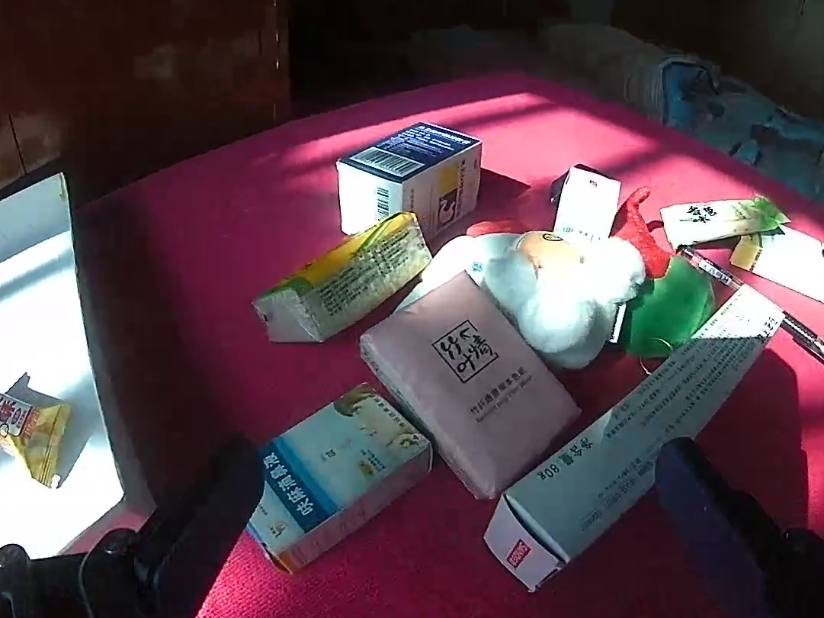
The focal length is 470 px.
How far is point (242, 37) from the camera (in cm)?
33.2
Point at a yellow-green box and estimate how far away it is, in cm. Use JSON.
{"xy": [343, 278], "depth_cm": 19.2}
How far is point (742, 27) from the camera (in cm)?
254.6
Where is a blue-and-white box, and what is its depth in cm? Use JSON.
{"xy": [343, 472], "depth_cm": 14.5}
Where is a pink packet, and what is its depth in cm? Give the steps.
Position in the image: (469, 381)
Edges: (420, 424), (522, 340)
Span in the image = √((522 − 420)² + (424 − 340)²) = 132 px
True span ≈ 4.9 cm
Depth = focal length × true span / span in the image = 470 × 4.9 / 132 = 17.4 cm
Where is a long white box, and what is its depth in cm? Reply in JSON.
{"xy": [633, 442], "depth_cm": 14.2}
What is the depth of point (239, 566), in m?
0.136
